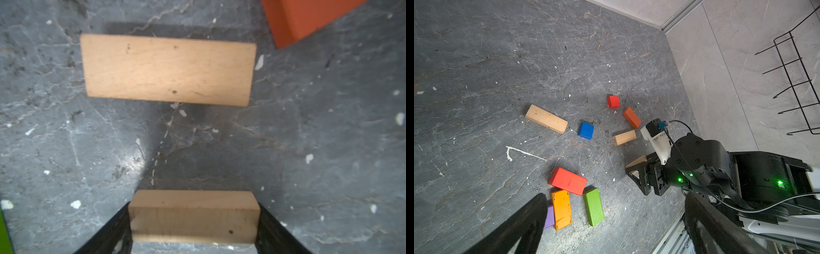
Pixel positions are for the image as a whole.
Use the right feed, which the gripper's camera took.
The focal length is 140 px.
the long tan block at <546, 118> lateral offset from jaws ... left 5 inches
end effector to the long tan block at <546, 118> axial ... 8 inches
